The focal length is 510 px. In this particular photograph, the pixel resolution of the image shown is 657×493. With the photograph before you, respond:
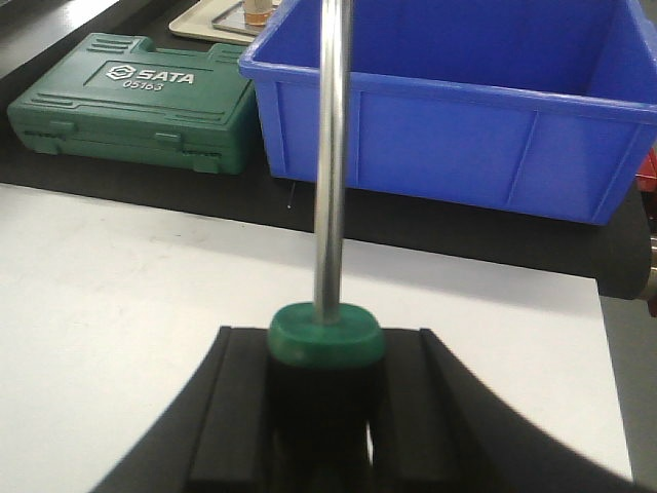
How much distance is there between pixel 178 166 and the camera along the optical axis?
720 millimetres

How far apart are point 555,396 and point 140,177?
0.598 m

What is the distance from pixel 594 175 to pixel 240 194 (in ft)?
1.452

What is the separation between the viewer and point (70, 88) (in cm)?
75.1

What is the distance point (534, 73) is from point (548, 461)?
34.25 inches

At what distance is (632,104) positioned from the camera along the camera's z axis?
511 mm

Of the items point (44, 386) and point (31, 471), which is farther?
point (44, 386)

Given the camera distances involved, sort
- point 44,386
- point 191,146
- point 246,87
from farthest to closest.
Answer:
point 246,87
point 191,146
point 44,386

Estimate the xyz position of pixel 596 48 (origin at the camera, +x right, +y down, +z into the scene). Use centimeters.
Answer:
(41.1, -27.5, 78.2)

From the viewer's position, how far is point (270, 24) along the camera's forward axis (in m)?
0.660

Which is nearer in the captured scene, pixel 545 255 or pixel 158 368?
pixel 158 368

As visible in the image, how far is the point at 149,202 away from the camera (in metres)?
0.732

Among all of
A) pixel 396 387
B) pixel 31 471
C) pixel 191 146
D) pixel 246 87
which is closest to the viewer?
pixel 396 387

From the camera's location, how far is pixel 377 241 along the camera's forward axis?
67.2cm

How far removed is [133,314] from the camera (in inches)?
23.44

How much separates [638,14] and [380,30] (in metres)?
0.369

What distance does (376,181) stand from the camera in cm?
66.8

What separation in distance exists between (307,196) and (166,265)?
204 millimetres

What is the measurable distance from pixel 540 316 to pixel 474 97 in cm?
26.0

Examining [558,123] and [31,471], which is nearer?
[31,471]

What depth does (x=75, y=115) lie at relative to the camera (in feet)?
2.315

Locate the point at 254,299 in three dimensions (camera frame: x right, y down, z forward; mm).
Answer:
(-88, 84, 609)

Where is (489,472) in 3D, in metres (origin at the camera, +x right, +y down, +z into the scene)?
(0.021, 0.032, 0.066)
